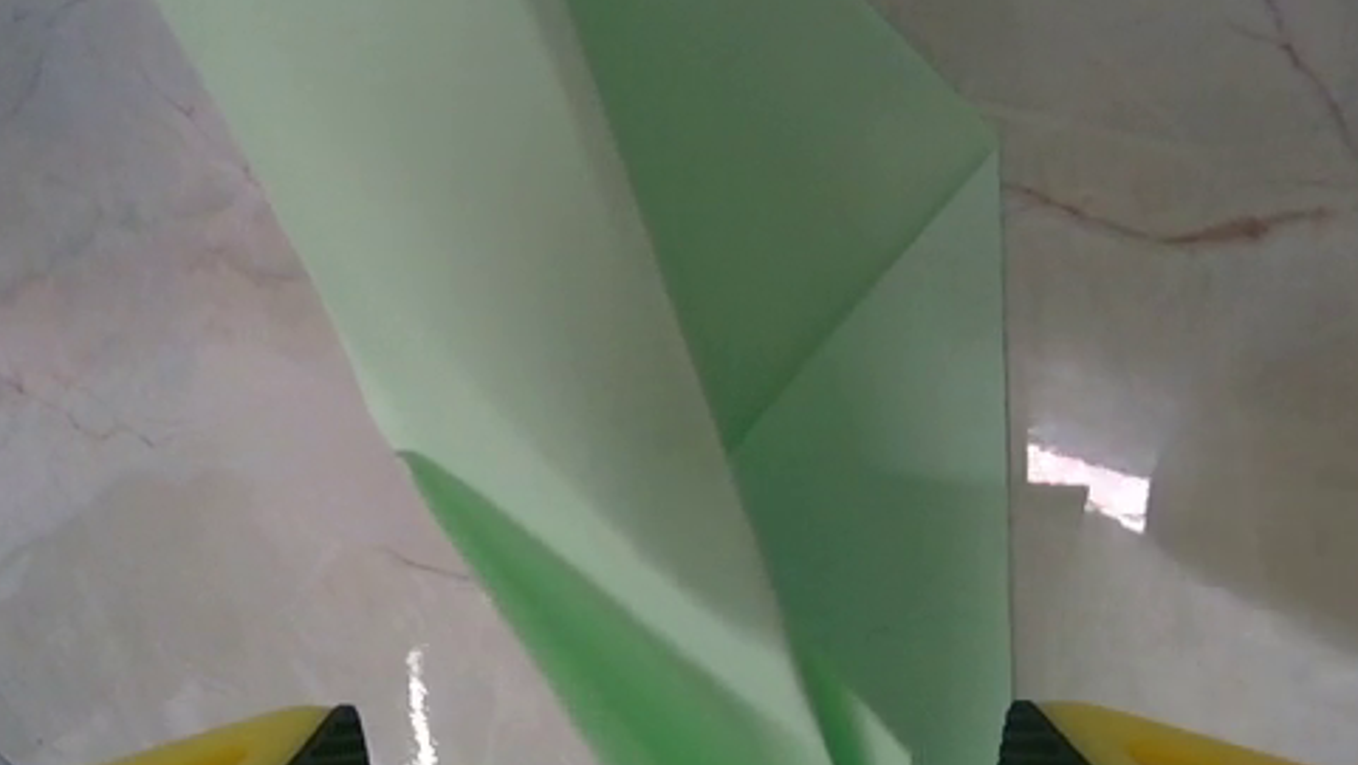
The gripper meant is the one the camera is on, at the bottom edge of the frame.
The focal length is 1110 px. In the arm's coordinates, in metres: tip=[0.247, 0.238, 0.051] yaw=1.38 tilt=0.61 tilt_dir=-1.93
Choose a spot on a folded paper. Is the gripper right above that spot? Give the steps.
Folded paper: at (622, 199)
Where the gripper would land: (879, 556)
Offset right in the picture: about -0.034 m
Offset up in the picture: about 0.036 m
Picture right, in the arm's axes = (cos(yaw), sin(yaw)) = (cos(1.38), sin(1.38)) = (0.190, 0.982)
Picture up, in the arm's axes = (-sin(yaw), cos(yaw)) = (-0.982, 0.190)
Move = offset right * picture right + offset up * picture up = -0.034 * (0.190, 0.982) + 0.036 * (-0.982, 0.190) = (-0.042, -0.027) m
Goal = tip + move = (0.247, 0.238) + (-0.042, -0.027) = (0.205, 0.211) m
Length of the move = sqrt((-0.042)^2 + (-0.027)^2) = 0.050 m
Lined up (within 0.02 m)? 0.050 >= 0.02, so no
